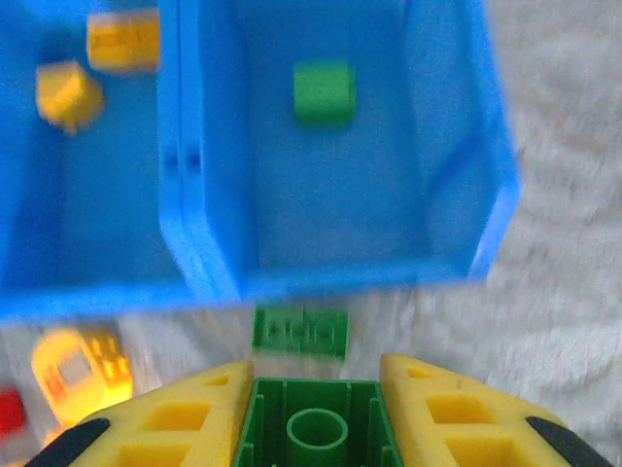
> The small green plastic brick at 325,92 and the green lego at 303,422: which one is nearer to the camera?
It looks like the green lego is nearer.
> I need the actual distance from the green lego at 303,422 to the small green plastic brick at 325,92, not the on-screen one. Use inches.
9.1 in
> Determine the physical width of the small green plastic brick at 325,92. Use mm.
I'd estimate 43 mm.
